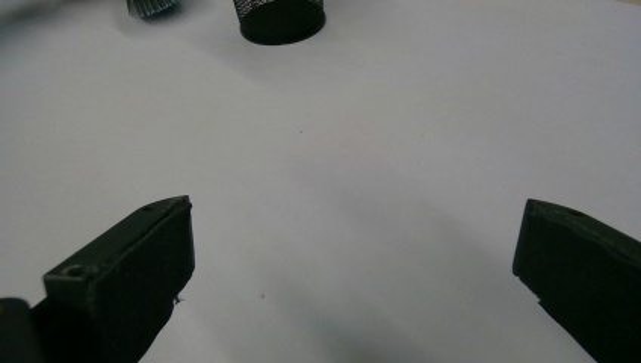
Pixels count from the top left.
[request] Distance of pixel (454,79) from the lens in mm? Use a full sentence.
[reply] The depth at pixel (454,79) is 238 mm.
[request] Is the cup at (278,20) farther from the camera than pixel (484,266)? Yes or no?
[reply] Yes.
[request] If I'm looking through this camera, how far away is pixel (106,82) in mm? Use a full sentence.
[reply] The camera sees pixel (106,82) at a depth of 286 mm.
[request] Tell me how far into the scene pixel (147,279) sits, measured from the camera. Measure in mm. Use a full sentence.
[reply] Pixel (147,279) lies at roughly 67 mm from the camera.
[request] Report the depth value at pixel (404,44). Measure in mm. Use a full sentence.
[reply] The distance from the camera to pixel (404,44) is 275 mm.
